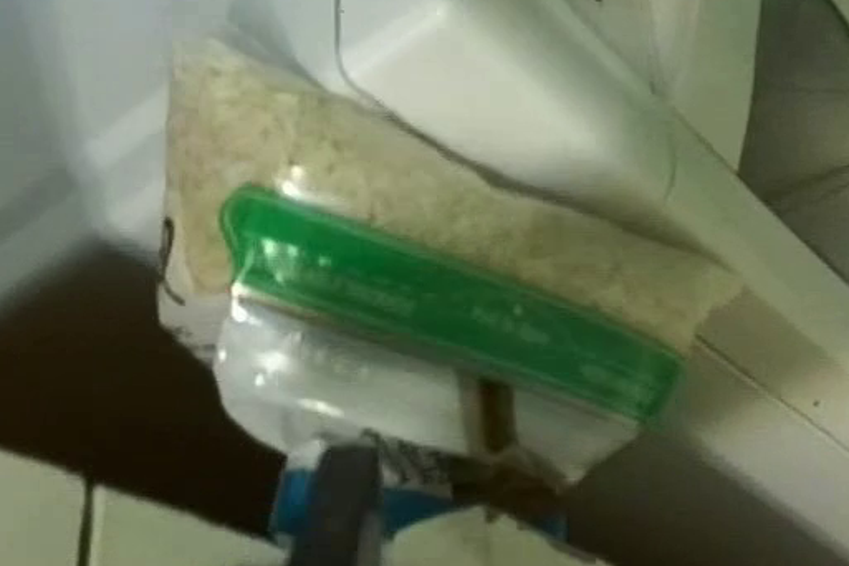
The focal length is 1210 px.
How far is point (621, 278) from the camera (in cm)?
26.7
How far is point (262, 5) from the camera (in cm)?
27.6
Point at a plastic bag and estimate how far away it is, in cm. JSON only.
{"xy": [407, 306], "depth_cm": 23.8}
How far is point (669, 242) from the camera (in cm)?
28.2
